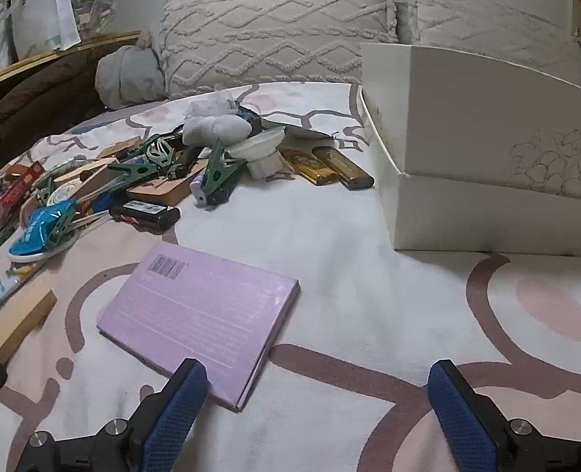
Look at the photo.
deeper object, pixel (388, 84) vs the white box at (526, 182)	pixel (388, 84)
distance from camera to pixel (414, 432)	8.1 cm
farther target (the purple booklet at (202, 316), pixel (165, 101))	pixel (165, 101)
